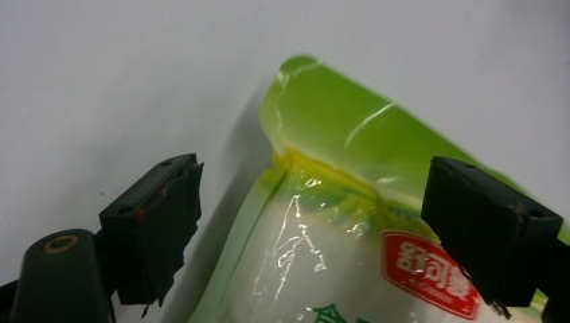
Operator: Quick one: the spot at [481, 202] nearer the lens than the bag @ [336, 222]?
Robot: Yes.
Operator: Need the closer of the spot at [127, 59] and the spot at [174, 198] to the camera.
Robot: The spot at [174, 198].
Operator: From where this photo was taken, how far away is the spot at [362, 256]?
Robot: Approx. 3.7 inches.
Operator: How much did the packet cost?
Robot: The photo doesn't show its price, so I can't tell.
Operator: Quick one: depth of the spot at [157, 123]?
Robot: Approx. 5.3 inches.
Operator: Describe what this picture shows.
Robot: A shiny green and white plastic packet with a red label lies on a pale surface, with two black gripper fingers on either side of it.
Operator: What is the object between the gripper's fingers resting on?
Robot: A plain pale surface
